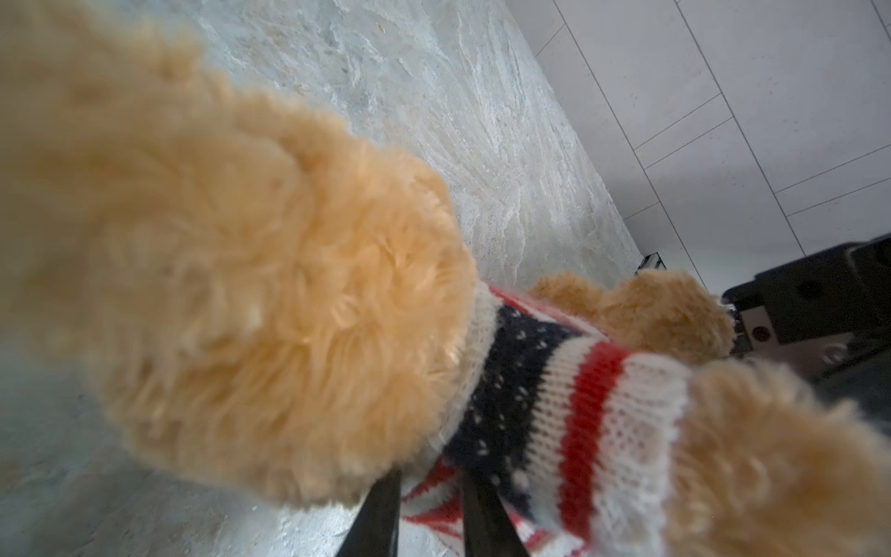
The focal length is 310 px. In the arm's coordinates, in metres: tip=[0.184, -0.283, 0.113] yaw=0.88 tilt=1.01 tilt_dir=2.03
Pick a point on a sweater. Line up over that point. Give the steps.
Sweater: pixel (567, 407)
Spot straight below the gripper: (427, 476)
Offset right in the picture ≈ 0.010 m
Offset up in the picture ≈ 0.016 m
Picture right, in the arm's axes = (cos(yaw), sin(yaw)) = (cos(0.88), sin(0.88)) = (0.637, 0.771)
Picture up, in the arm's axes = (-sin(yaw), cos(yaw)) = (-0.771, 0.637)
Move = offset right × picture right + offset up × picture up = 0.010 × (0.637, 0.771) + 0.016 × (-0.771, 0.637) = (-0.006, 0.018) m
Goal = tip + move = (0.184, -0.283) + (-0.006, 0.018) = (0.178, -0.265) m
Length of the move = √((-0.006)² + 0.018²) = 0.019 m
Lined up before moving (within 0.02 m)? 0.019 < 0.02, so yes
